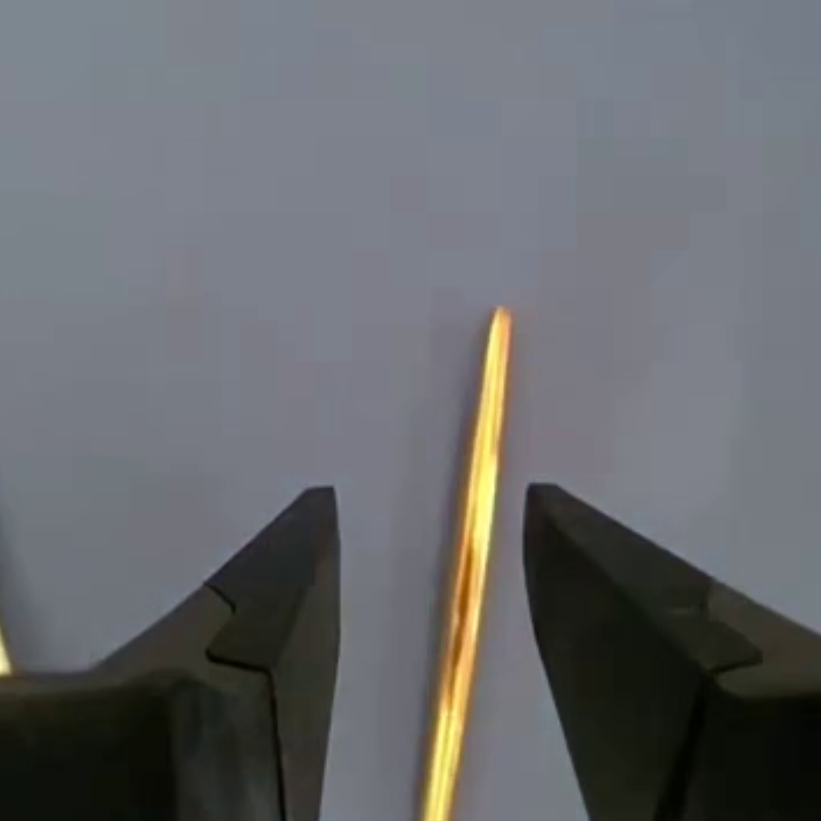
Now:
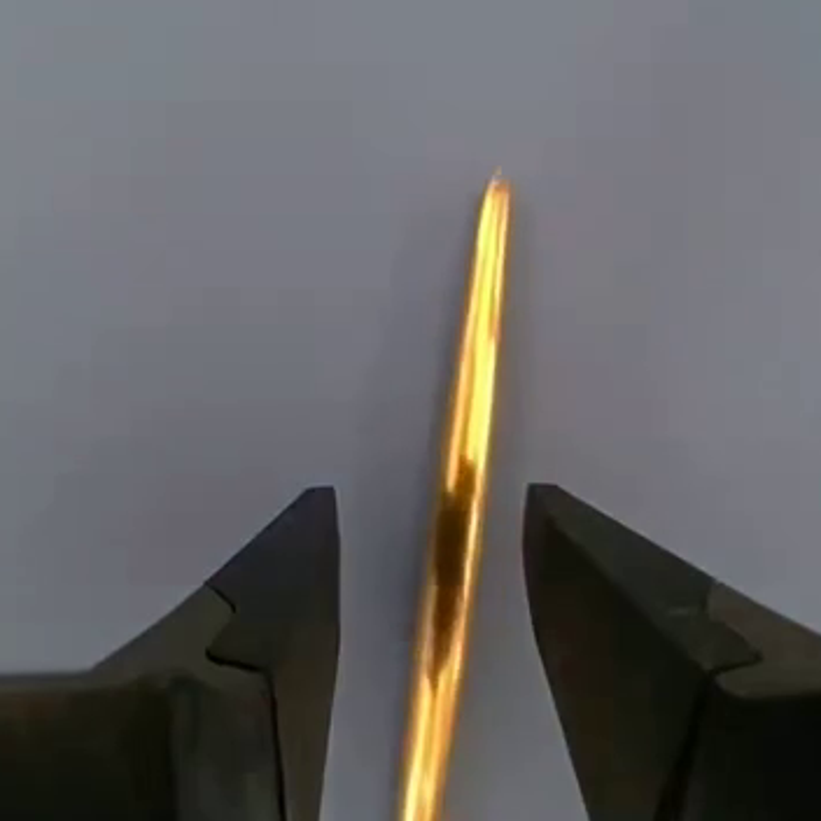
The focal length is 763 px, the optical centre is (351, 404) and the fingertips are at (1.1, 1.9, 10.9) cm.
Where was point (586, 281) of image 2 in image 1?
[559, 386]
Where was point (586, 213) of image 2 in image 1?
[560, 338]
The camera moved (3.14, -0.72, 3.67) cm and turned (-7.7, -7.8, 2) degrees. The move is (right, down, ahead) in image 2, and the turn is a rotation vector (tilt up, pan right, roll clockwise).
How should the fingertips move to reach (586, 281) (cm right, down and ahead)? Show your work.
Same point in image 1: (559, 386)
Lens distortion: small
Corrected for the turn = (559, 386) rotated by (7.7, 7.8, -2) degrees = (677, 269)
Shift in x = 677 - 586 = 91 px
Pixels from centre = 677 - 351 = 326 px
Depth = (focal length * move right - pixels from centre * move ahead) / shift = (763 * 3.14 - 326 * 3.67) / 91 = (2395.82 - 1196.42) / 91 = 1199.4 / 91 = 13.2 cm
Right of the camera = (x - centre x) * depth / focal length = (586 - 351) * 13.2 / 763 = 4.1 cm
Down from the camera = (y - centre y) * depth / focal length = (281 - 404) * 13.2 / 763 = -2.1 cm
From the fingertips = (right, down, depth) - fingertips = (4.1, -2.1, 13.2) - (1.1, 1.9, 10.9) = (3.0, -4.0, 2.3) cm
Is that point where the fingertips would close? no
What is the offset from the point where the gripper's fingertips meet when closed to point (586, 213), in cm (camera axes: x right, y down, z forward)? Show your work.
Same point in image 1: (560, 338)
Lens distortion: small
Corrected for the turn = (560, 338) rotated by (7.7, 7.8, -2) degrees = (679, 217)
Shift in x = 679 - 586 = 93 px
Pixels from centre = 679 - 351 = 328 px
Depth = (focal length * move right - pixels from centre * move ahead) / shift = (763 * 3.14 - 328 * 3.67) / 93 = (2395.82 - 1203.76) / 93 = 1192.06 / 93 = 12.8 cm
Right of the camera = (x - centre x) * depth / focal length = (586 - 351) * 12.8 / 763 = 3.9 cm
Down from the camera = (y - centre y) * depth / focal length = (213 - 404) * 12.8 / 763 = -3.2 cm
From the fingertips = (right, down, depth) - fingertips = (3.9, -3.2, 12.8) - (1.1, 1.9, 10.9) = (2.8, -5.1, 1.9) cm
Is that point where the fingertips would close? no
